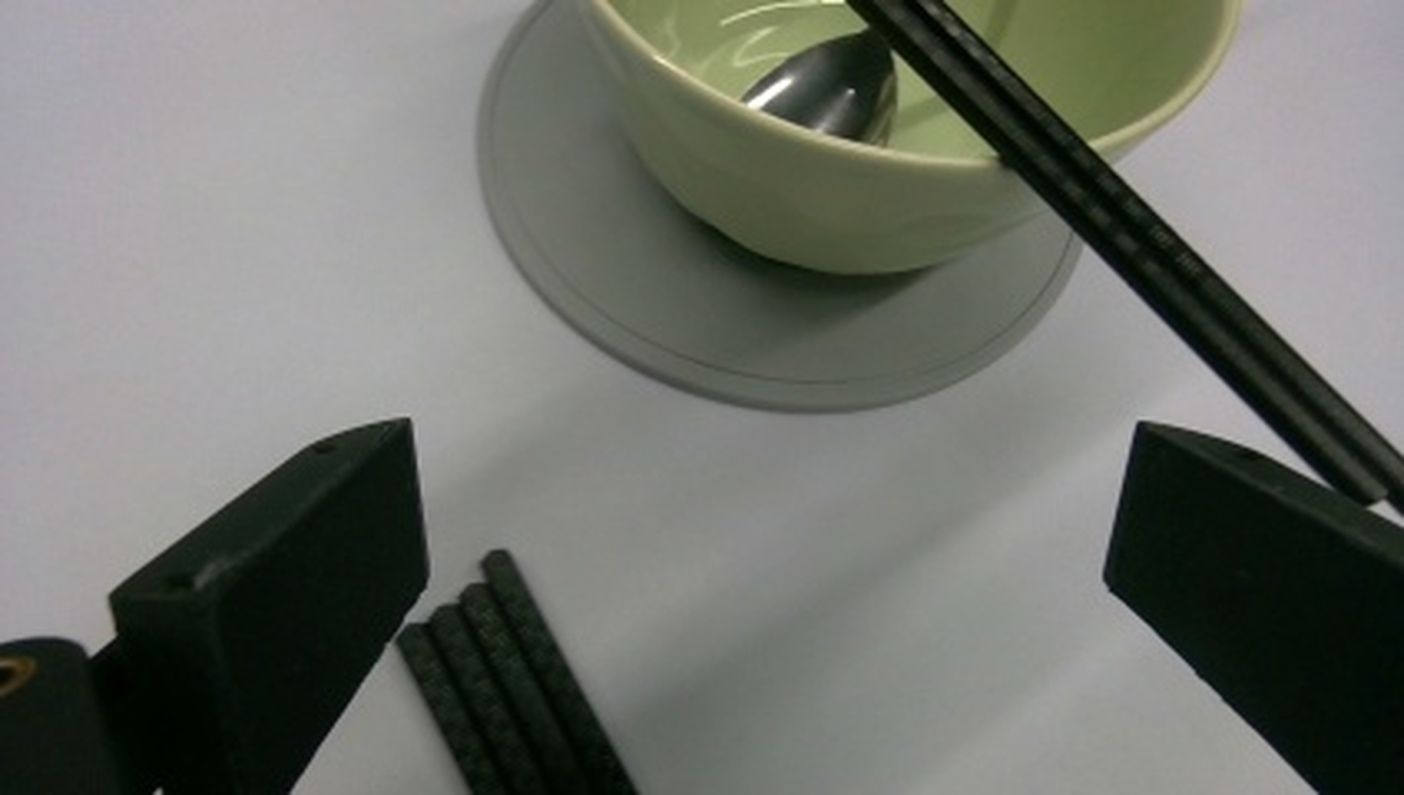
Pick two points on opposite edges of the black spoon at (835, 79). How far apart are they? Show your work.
Actual size: about 2.6 cm
Edges: (778, 65), (894, 94)
Size in pixels = sqrt((894 - 778)^2 + (94 - 65)^2) = 120 px
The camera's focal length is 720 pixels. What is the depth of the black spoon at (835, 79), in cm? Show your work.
Distance = focal length * actual size / size in pixels = 720 * 2.6 / 120 = 15.6 cm
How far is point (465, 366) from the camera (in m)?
0.161
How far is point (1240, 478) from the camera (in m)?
0.071
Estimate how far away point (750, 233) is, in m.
0.146
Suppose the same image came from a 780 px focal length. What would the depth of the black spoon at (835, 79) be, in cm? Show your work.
Distance = focal length * actual size / size in pixels = 780 * 2.6 / 120 = 16.9 cm
